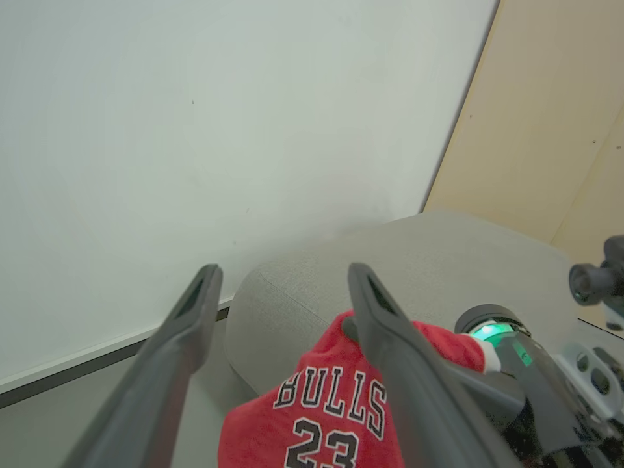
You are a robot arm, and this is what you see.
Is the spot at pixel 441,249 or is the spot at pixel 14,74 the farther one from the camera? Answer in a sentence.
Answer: That's the spot at pixel 441,249.
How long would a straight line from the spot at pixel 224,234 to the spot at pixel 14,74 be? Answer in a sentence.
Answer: I'd say 50.4 cm.
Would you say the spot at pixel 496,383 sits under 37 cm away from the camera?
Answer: yes
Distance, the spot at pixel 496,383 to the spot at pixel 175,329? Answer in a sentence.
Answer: I'd say 15.2 cm.
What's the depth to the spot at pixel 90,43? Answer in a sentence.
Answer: The spot at pixel 90,43 sits about 45.2 cm away.
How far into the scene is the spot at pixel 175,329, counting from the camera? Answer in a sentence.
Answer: Its depth is about 7.2 cm.
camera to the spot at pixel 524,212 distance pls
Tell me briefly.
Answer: Close to 136.6 cm.
